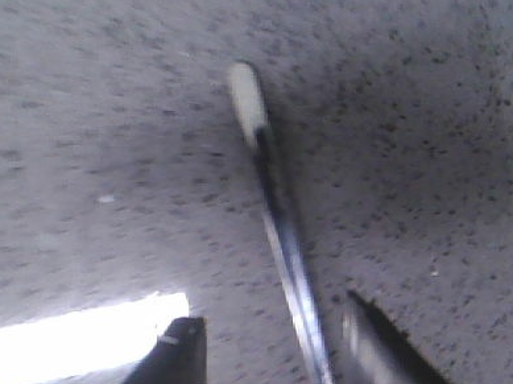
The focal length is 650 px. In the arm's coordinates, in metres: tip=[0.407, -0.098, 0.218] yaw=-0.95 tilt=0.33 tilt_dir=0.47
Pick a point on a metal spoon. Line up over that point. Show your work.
Metal spoon: pixel (247, 87)
Spot straight below the gripper: (265, 268)
Error right in the image ≈ -0.005 m
Error up in the image ≈ 0.061 m
Image right, in the arm's axes = (cos(yaw), sin(yaw)) = (cos(-0.95), sin(-0.95)) = (0.582, -0.813)
Image up, in the arm's axes = (-sin(yaw), cos(yaw)) = (0.813, 0.582)
Move = error right · image right + error up · image up = -0.005 · (0.582, -0.813) + 0.061 · (0.813, 0.582) = (0.047, 0.040) m
Target = tip + move = (0.407, -0.098) + (0.047, 0.040) = (0.454, -0.058) m
Length of the move = √(0.047² + 0.040²) = 0.062 m
Lined up already (within 0.02 m)? 0.062 ≥ 0.02, so no
